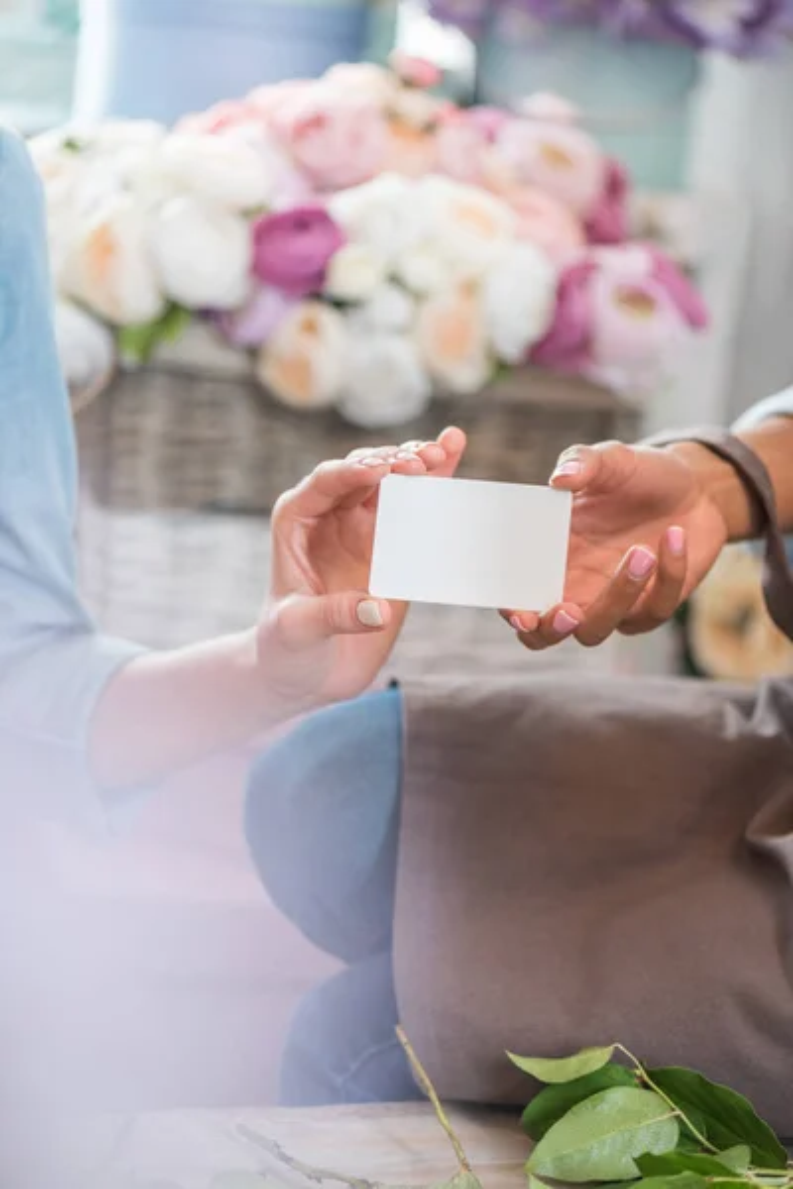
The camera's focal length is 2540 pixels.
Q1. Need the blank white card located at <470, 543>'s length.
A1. About 0.08 m.

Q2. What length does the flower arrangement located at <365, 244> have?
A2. About 0.49 m.

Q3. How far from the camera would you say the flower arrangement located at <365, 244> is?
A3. About 1.92 m.

